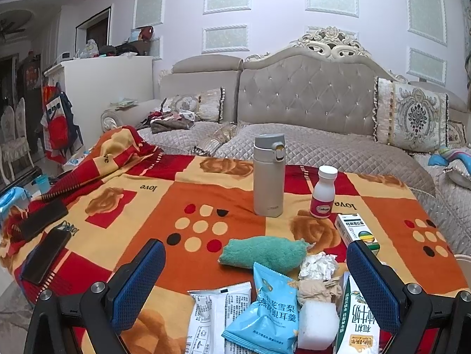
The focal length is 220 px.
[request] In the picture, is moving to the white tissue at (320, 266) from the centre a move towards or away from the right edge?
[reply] towards
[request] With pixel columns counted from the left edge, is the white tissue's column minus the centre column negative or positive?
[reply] positive
